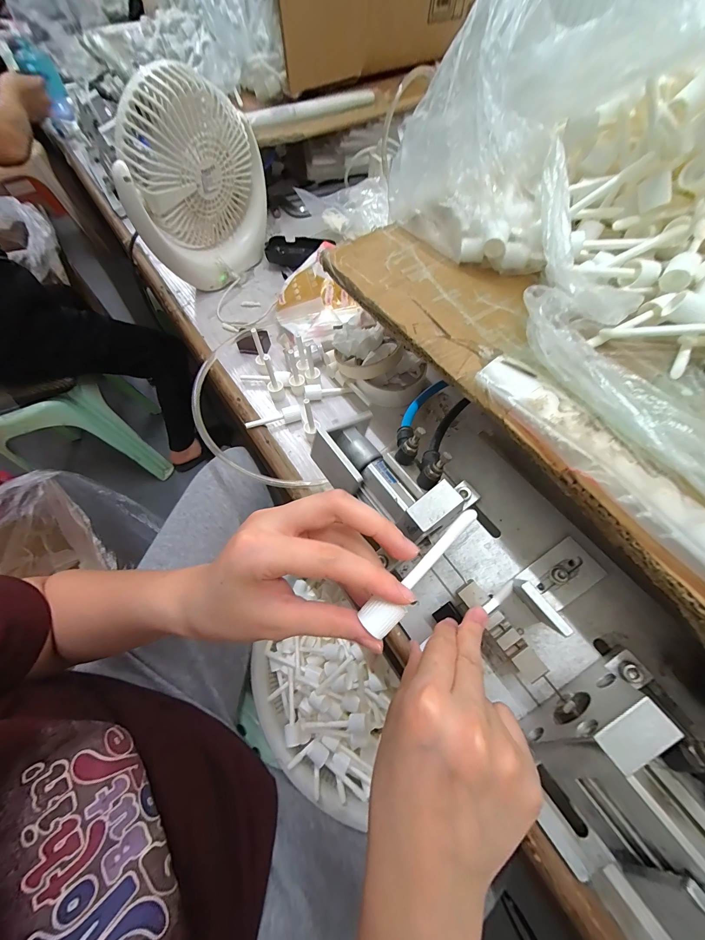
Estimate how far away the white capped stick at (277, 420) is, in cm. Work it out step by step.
Edges: (245, 427), (301, 411)
Actual span ≈ 6.9 cm
Span in the image = √((301 − 245)² + (427 − 411)²) = 58 px
Focal length ≈ 330 px
Distance from the camera = focal length × actual span / span in the image = 330 × 6.9 / 58 = 39.3 cm
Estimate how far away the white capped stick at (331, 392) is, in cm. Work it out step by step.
Edges: (304, 393), (353, 390)
Actual span ≈ 6.0 cm
Span in the image = √((353 − 304)² + (393 − 390)²) = 49 px
Distance from the camera = focal length × actual span / span in the image = 330 × 6.0 / 49 = 40.4 cm
